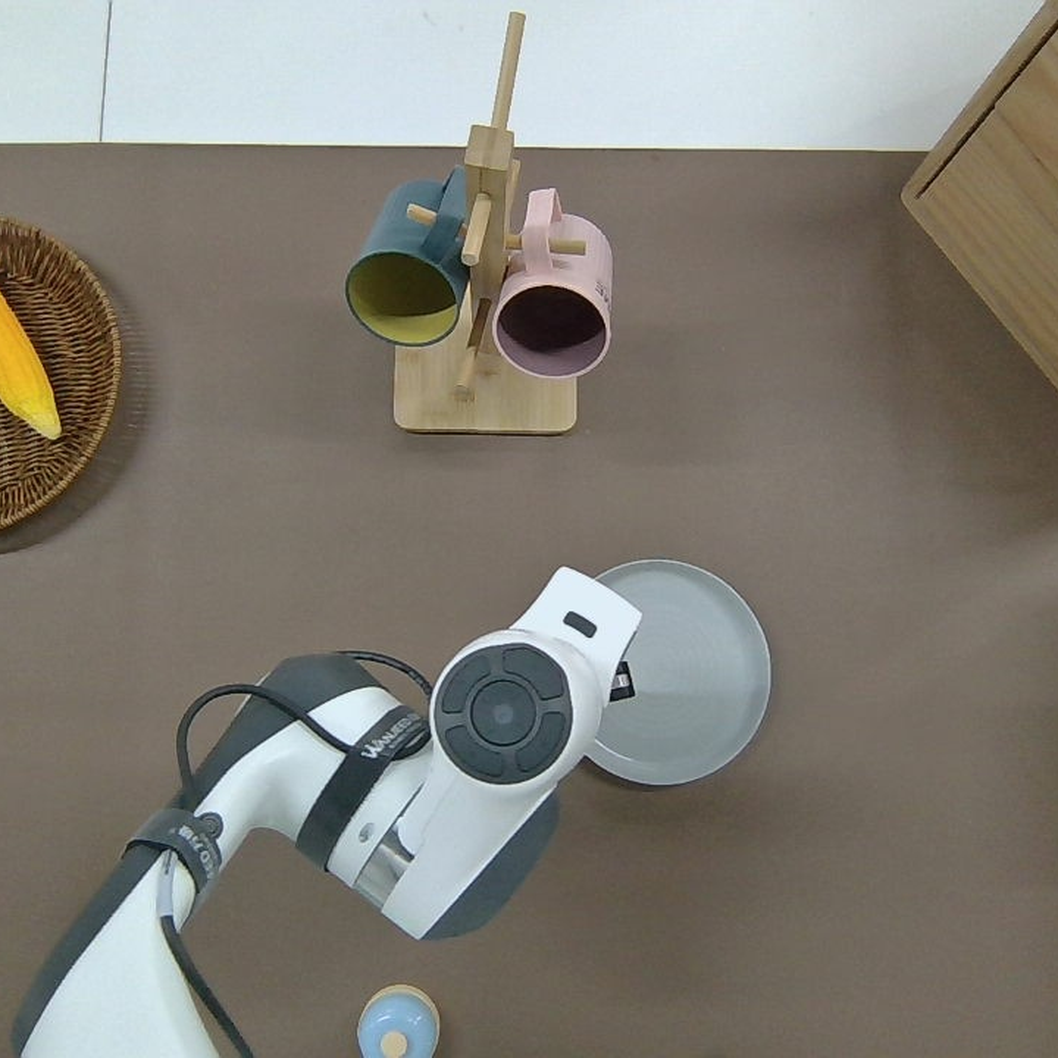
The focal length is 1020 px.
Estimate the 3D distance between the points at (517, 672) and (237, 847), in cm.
16.6
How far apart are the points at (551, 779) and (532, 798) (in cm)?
1.8
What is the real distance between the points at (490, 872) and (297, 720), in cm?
12.8
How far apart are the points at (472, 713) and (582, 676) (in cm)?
6.1
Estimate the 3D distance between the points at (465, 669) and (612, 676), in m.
0.156
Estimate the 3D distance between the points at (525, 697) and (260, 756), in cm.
14.4
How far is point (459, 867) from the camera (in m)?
0.520
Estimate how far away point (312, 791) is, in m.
0.537
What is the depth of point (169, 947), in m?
0.442
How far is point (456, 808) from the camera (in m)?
0.510
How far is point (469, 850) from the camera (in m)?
0.518
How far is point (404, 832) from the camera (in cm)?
52.7
